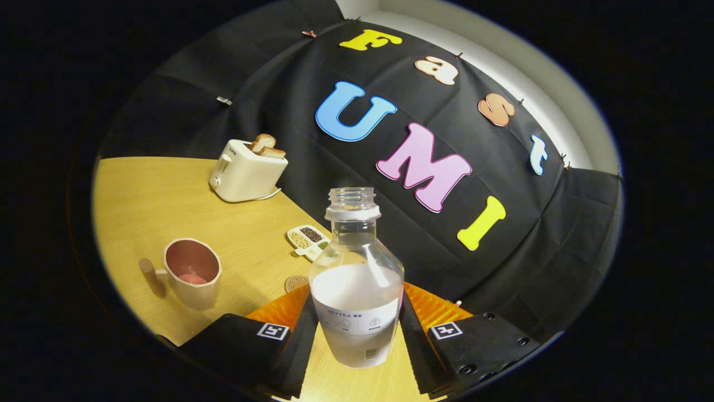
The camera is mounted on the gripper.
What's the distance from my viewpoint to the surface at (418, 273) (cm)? 75.2 centimetres.
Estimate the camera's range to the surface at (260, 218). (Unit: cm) 47.8 centimetres.
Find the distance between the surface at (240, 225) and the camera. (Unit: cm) 39.7 centimetres.
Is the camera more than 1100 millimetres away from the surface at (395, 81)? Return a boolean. False
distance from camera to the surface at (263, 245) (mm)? 385 millimetres.
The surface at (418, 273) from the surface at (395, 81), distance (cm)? 101.2 centimetres.
